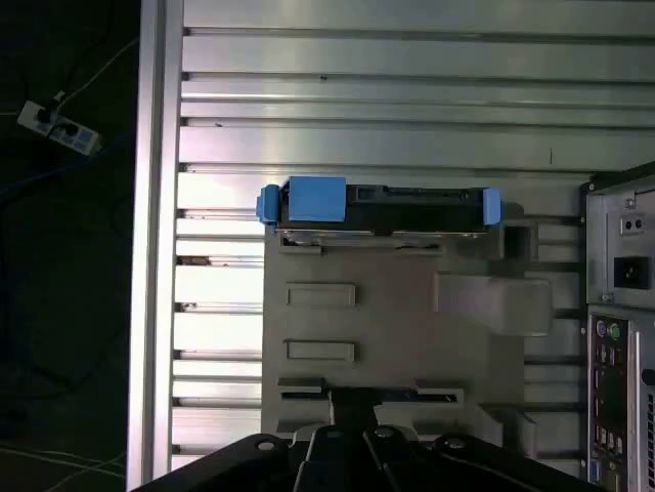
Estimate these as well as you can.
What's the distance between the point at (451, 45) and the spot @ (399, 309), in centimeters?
23.3 centimeters
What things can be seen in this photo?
Slotted metal table, grey fixture plate, black and blue part, black gripper, power strip, cables, computer ports
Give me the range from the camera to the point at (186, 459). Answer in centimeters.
34.0 centimeters
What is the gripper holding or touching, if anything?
Nothing clearly visible
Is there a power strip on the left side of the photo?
Yes, a white one
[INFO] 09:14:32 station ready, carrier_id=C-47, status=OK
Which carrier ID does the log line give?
The log line gives the carrier ID as C-47.
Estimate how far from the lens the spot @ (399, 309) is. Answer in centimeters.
33.6 centimeters
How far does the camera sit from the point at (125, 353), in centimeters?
117.1 centimeters
